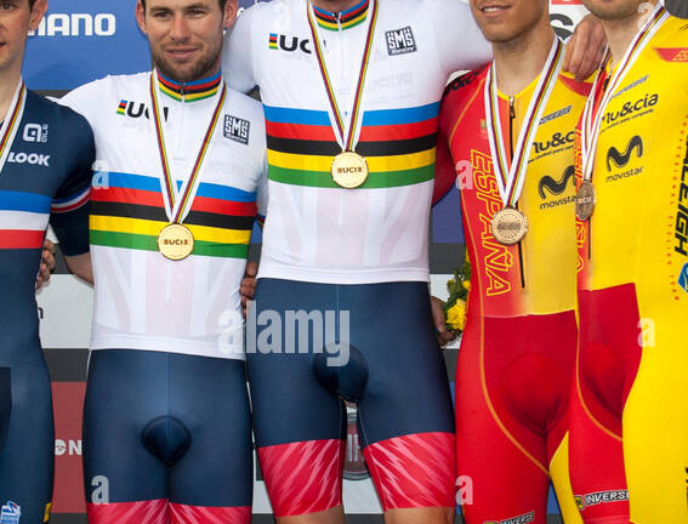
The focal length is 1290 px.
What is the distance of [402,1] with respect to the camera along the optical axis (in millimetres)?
3586

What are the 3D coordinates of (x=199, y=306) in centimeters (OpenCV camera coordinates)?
(-38, 12, 341)

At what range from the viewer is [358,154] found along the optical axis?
3431 millimetres

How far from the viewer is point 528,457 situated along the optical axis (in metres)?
3.33

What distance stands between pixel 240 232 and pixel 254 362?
1.18ft

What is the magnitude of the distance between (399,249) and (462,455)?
57 cm

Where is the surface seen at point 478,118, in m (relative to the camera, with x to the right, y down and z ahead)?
(0.35, -0.37, 3.47)

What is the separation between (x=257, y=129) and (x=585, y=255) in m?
0.97

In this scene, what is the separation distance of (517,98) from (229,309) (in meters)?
0.94

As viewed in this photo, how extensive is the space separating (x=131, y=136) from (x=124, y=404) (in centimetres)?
73

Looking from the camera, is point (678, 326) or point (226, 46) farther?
point (226, 46)

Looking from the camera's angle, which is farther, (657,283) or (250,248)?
(250,248)

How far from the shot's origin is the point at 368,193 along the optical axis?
11.2ft

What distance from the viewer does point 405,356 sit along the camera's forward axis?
11.0 ft

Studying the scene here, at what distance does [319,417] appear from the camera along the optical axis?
335 cm

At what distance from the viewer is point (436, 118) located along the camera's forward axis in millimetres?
3525

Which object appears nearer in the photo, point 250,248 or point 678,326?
point 678,326

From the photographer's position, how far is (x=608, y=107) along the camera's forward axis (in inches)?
129

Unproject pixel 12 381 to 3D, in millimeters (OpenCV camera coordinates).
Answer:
(-864, 310, 3318)

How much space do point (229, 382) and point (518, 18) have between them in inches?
47.4

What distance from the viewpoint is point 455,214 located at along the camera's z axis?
425 centimetres
